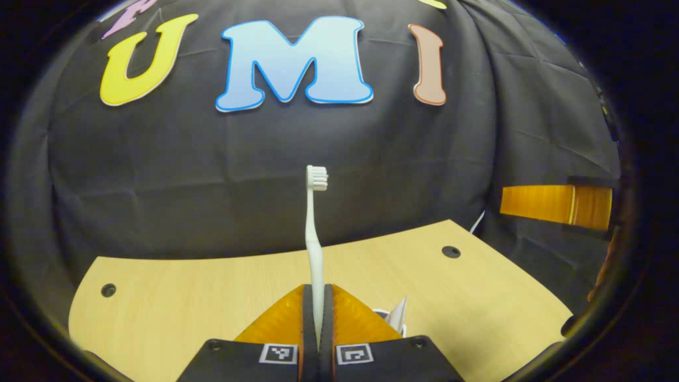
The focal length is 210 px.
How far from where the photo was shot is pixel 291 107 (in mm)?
491

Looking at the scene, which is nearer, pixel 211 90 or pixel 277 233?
pixel 211 90

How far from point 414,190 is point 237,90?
2.143ft

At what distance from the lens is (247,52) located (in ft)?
1.32

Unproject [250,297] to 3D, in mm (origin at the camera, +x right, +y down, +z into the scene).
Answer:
(-183, 257, 358)

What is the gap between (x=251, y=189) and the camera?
0.53 meters

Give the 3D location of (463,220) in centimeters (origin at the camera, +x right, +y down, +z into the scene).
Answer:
(60.9, 15.9, 87.5)

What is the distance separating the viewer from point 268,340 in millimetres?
63

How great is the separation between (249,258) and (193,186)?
0.27m

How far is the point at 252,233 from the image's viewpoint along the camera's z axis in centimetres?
56.4

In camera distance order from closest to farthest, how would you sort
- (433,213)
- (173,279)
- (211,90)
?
(173,279) → (211,90) → (433,213)

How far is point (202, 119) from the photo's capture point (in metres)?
0.42

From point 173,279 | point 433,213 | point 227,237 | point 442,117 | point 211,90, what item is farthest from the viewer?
point 433,213

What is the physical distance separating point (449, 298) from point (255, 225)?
565mm

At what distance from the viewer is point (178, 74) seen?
34.5 cm

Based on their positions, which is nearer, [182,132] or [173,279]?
[173,279]

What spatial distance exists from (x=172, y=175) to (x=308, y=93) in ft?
1.47

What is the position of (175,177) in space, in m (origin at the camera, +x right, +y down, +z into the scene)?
(-0.440, -0.044, 0.435)

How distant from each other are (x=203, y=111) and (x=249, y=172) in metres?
0.23

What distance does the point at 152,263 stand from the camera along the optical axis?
36.1 centimetres

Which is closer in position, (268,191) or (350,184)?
(268,191)

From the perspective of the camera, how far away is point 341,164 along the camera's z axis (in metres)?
0.57

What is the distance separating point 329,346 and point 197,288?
0.45 metres
